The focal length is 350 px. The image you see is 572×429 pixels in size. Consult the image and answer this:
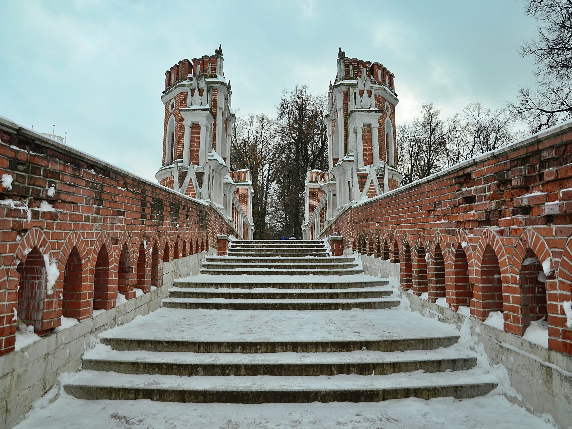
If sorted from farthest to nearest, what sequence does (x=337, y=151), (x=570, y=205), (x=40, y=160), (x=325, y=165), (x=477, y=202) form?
(x=325, y=165) → (x=337, y=151) → (x=477, y=202) → (x=40, y=160) → (x=570, y=205)

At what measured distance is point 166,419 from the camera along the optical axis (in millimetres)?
2900

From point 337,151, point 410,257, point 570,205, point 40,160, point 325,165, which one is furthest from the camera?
point 325,165

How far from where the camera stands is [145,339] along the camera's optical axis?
4.00m

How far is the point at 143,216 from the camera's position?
5.13 metres

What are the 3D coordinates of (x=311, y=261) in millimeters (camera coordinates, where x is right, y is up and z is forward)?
(605, -1107, 8352)

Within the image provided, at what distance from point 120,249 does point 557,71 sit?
11.7 m

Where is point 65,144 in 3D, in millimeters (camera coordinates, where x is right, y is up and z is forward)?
(-2081, 661, 3345)

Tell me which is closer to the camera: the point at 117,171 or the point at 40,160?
the point at 40,160

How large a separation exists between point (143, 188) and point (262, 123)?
27.8 m

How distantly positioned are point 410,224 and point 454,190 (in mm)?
1321

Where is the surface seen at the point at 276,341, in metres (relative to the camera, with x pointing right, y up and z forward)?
(-0.10, -1.43, 3.95)

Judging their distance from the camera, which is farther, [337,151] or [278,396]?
[337,151]

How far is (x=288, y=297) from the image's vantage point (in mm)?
6094

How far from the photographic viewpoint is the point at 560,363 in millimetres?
2629

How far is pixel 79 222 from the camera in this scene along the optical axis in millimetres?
3603

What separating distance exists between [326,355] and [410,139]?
29.7 m

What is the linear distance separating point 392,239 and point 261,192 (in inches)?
966

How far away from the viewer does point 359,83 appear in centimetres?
1195

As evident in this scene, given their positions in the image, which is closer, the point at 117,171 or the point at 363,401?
the point at 363,401

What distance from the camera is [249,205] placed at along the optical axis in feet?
76.1

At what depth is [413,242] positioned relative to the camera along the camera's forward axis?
537 cm

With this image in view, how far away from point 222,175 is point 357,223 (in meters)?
6.73
